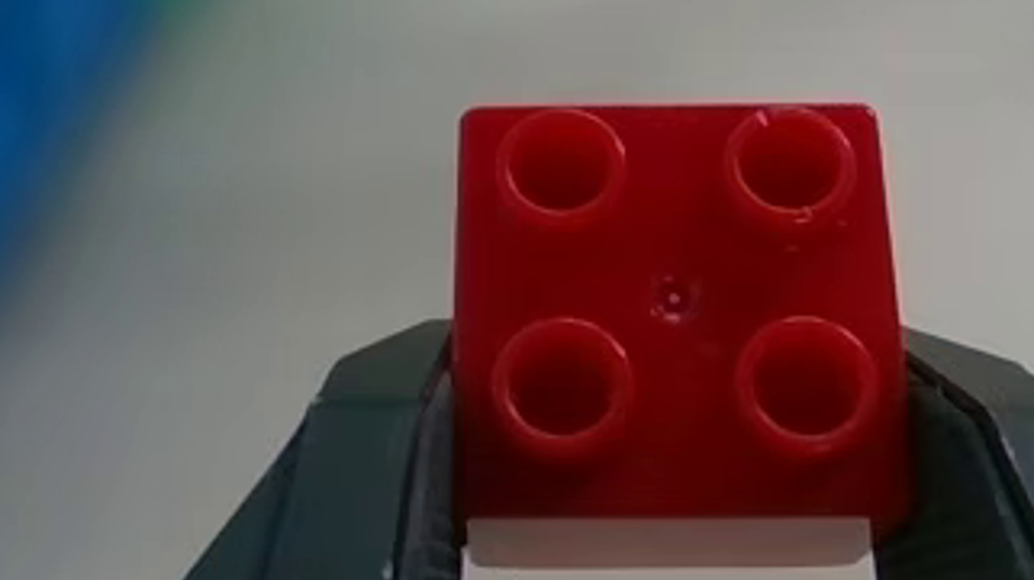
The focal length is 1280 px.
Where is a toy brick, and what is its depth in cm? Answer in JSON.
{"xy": [678, 320], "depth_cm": 9.1}
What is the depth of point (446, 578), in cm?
8.0
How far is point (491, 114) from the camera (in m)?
0.10
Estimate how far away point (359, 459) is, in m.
0.07
